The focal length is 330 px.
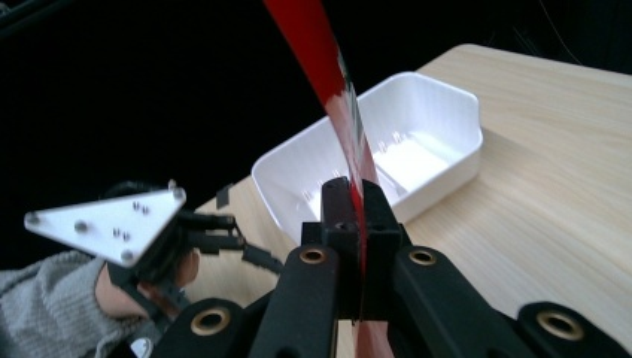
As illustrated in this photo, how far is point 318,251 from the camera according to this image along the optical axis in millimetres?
71

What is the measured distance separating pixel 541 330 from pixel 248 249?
0.257m

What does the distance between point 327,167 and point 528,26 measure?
126.8 centimetres

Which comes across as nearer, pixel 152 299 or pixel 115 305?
pixel 152 299

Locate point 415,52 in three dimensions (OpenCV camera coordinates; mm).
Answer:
(404, -510, 1310)

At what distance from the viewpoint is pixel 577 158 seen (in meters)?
0.334

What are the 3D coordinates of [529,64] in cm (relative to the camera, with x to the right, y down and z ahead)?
(31.7, -16.8, 47.5)

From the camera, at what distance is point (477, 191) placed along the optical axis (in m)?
0.354

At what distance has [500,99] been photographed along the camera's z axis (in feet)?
1.467

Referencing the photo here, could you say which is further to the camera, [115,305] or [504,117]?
[504,117]

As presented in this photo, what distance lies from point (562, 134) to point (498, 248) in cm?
16.9

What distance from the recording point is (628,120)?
1.127 ft

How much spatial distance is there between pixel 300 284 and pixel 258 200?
445 millimetres

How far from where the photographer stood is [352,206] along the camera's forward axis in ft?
0.287

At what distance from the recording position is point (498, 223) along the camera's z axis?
12.55 inches

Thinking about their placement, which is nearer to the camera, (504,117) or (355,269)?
(355,269)

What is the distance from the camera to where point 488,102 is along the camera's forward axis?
1.480 ft
